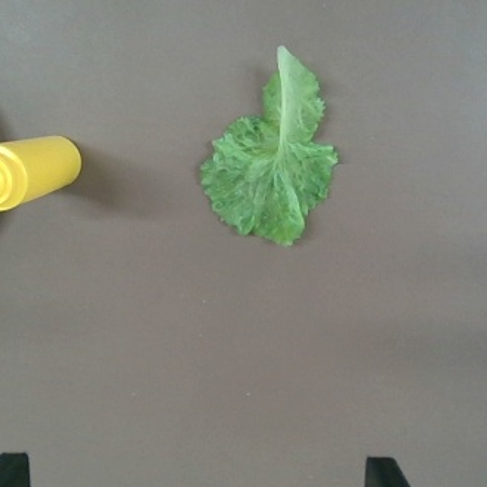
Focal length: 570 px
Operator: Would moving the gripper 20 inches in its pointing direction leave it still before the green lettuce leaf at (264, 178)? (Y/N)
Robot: N
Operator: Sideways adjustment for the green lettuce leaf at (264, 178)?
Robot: I'd say 1.4 inches right.
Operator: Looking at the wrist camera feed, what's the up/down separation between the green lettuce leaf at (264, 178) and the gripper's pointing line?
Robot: That's 3.7 inches up, gripper frame.
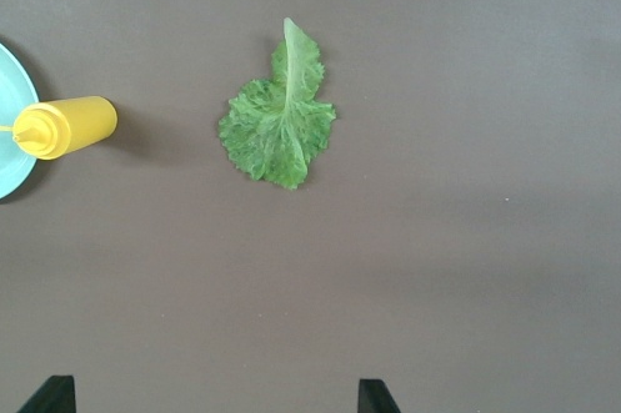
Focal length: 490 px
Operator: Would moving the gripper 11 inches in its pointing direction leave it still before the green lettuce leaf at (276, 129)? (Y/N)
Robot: Y
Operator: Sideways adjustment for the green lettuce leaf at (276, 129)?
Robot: I'd say 1.6 inches right.
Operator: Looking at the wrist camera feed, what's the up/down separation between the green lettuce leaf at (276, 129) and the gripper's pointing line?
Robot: That's 4.4 inches up, gripper frame.
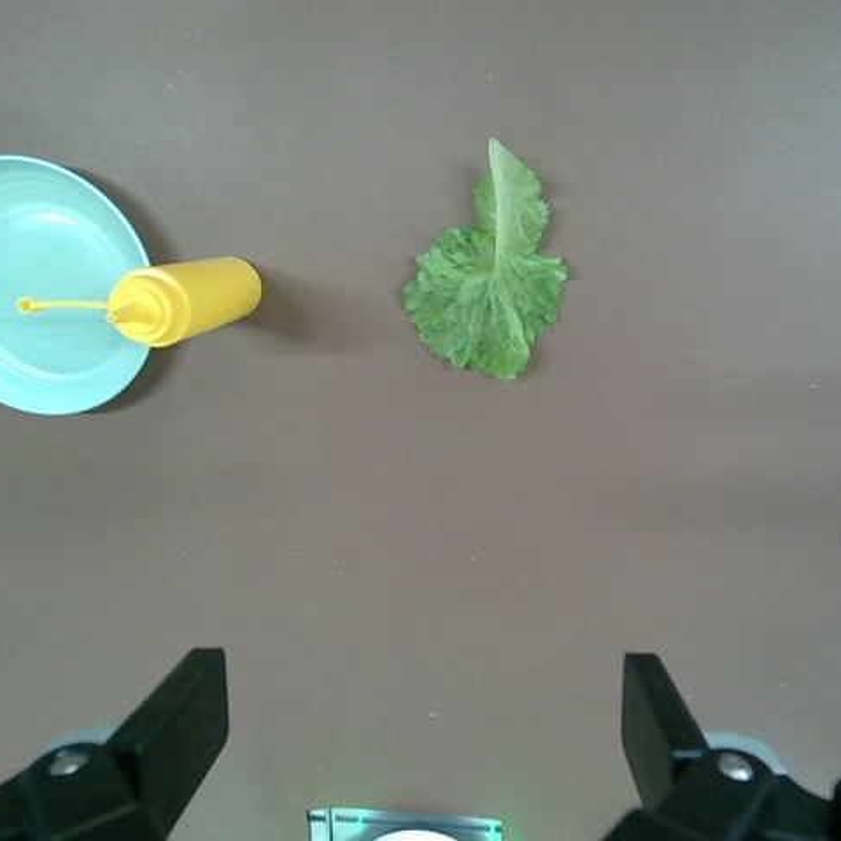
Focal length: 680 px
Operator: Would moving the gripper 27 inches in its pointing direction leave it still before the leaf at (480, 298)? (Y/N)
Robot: N
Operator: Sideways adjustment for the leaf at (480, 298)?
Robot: I'd say 0.7 inches right.
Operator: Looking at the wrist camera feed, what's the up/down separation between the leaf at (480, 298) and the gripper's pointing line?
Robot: That's 4.5 inches up, gripper frame.
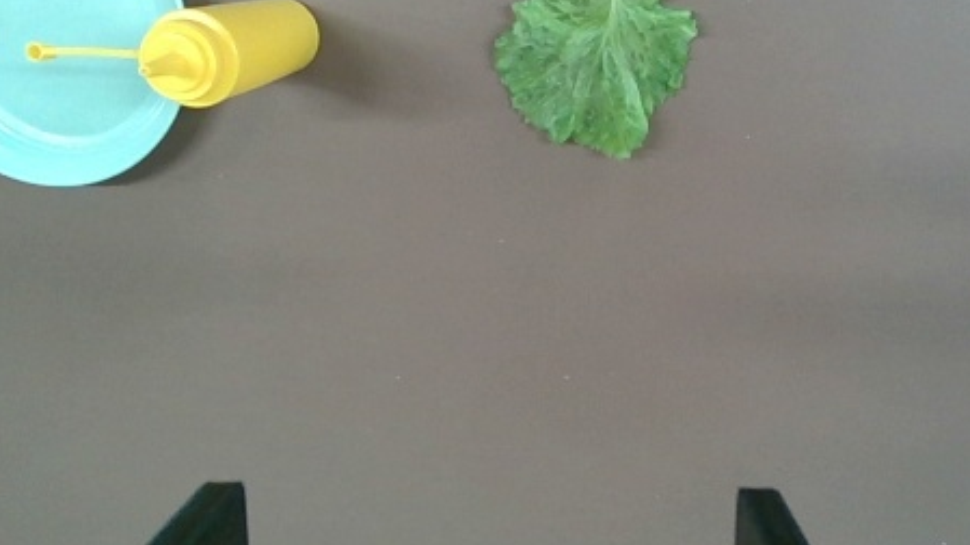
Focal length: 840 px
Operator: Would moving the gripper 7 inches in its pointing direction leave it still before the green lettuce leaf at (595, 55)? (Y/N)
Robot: Y
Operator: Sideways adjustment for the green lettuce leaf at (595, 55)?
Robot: I'd say 1.6 inches right.
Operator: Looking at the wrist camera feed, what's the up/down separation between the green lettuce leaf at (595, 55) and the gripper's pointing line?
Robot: That's 4.4 inches up, gripper frame.
